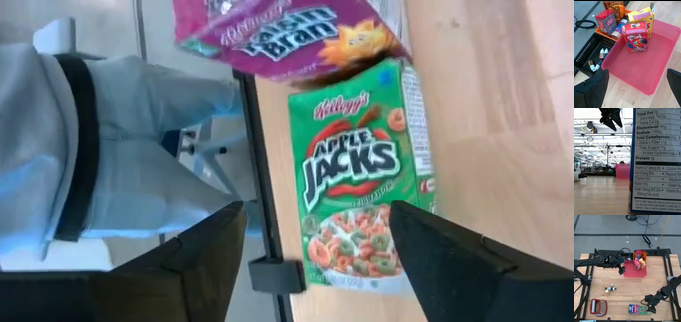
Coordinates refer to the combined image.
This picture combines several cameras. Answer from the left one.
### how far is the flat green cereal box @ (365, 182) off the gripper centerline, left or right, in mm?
Maybe 29 mm to the right.

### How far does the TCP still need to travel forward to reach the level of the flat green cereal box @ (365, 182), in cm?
About 4.1 cm, forward only.

